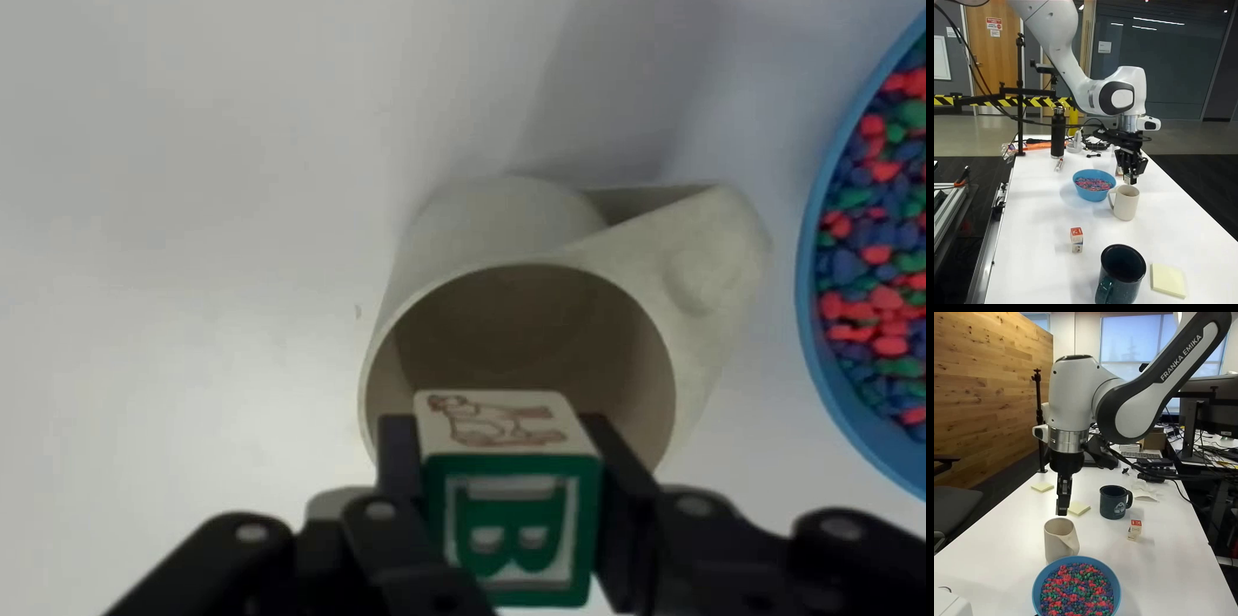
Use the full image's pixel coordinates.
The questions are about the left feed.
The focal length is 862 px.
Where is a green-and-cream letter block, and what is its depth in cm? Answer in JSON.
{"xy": [514, 528], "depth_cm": 14.9}
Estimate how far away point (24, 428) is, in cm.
35.4
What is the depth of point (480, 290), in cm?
29.3
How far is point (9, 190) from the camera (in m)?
0.313
